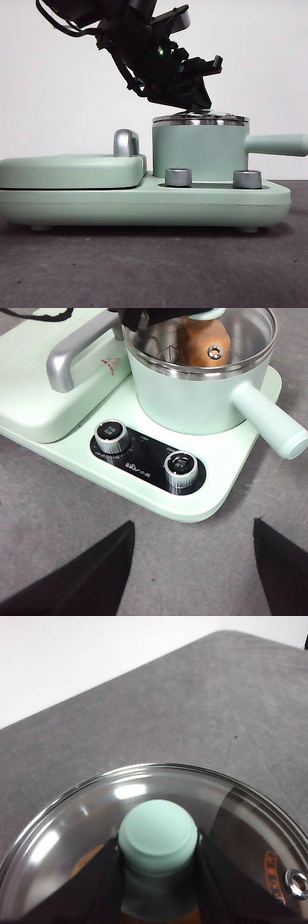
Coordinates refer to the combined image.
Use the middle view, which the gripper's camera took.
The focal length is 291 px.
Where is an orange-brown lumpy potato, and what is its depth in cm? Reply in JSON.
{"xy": [202, 340], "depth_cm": 29.7}
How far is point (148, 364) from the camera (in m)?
0.274
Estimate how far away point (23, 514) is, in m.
0.331
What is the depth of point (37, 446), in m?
0.322
